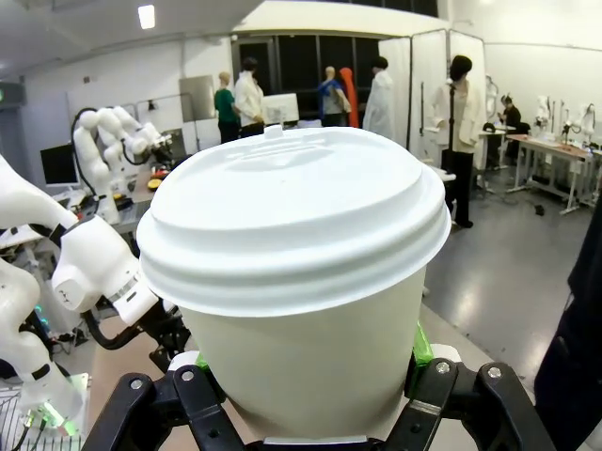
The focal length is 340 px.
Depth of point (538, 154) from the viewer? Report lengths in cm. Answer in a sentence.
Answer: Point (538, 154) is at a depth of 446.0 cm.
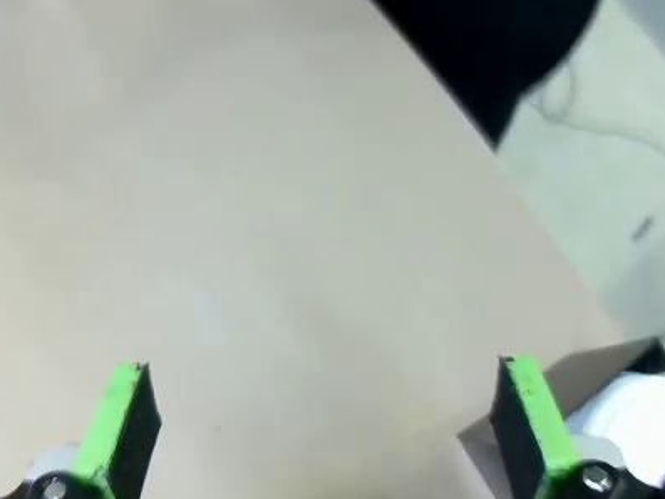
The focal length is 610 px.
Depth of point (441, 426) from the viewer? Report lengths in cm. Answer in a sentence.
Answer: Point (441, 426) is at a depth of 44.3 cm.
